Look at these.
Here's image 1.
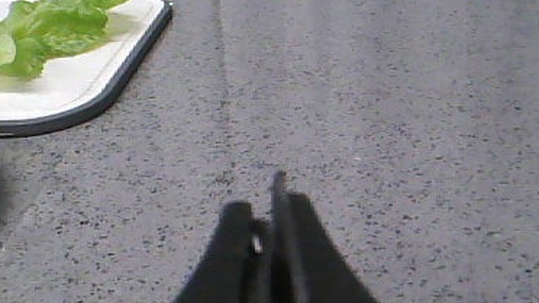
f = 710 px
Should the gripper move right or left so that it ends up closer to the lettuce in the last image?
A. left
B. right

A

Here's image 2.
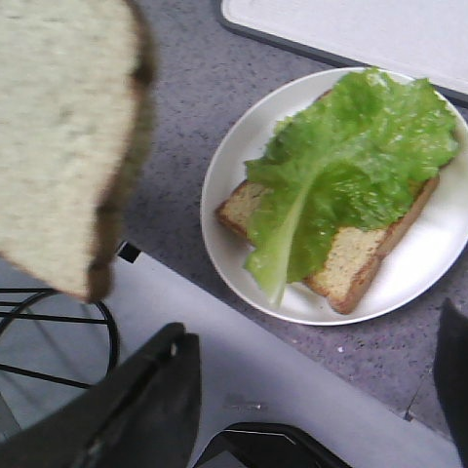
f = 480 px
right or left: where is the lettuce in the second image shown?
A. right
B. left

A

